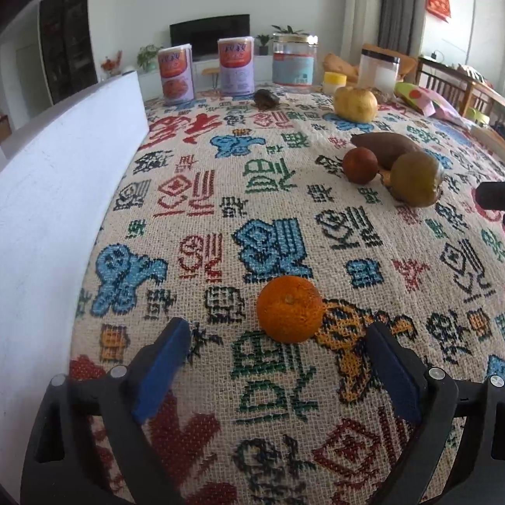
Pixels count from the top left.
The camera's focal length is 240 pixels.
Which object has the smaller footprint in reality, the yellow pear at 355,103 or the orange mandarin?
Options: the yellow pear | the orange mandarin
the orange mandarin
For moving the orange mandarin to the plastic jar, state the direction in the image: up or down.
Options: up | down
up
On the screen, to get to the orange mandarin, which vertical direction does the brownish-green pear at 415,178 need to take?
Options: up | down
down
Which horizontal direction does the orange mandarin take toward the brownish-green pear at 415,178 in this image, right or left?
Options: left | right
right
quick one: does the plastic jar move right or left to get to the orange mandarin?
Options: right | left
left
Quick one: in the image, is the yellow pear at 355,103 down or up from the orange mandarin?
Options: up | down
up
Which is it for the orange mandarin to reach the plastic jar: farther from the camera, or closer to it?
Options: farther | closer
farther
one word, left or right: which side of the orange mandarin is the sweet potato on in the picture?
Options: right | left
right
